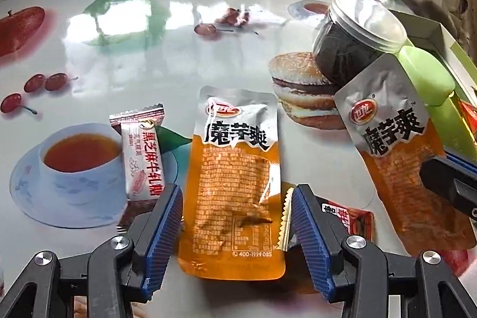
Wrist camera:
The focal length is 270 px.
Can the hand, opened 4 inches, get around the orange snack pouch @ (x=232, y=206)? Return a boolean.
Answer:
true
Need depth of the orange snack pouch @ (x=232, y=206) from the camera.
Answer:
13.4 centimetres
